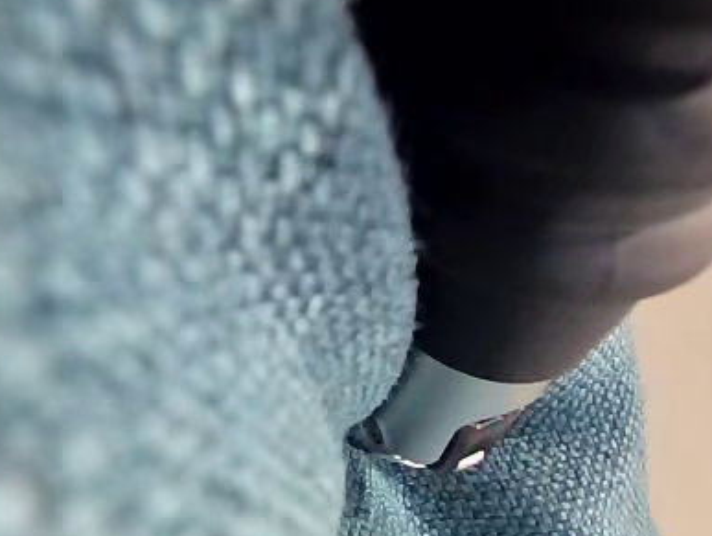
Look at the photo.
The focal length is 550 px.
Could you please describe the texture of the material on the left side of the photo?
It has a coarse, woven texture with many small flecks of lighter and darker thread.
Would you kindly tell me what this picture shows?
It is a blurry close-up of blue-grey woven fabric beside a dark, rounded object, with a pale, shiny-edged piece between them and a beige area at the right.
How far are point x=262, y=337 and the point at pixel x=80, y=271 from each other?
~2.3 centimetres
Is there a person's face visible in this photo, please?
No, there isn't.
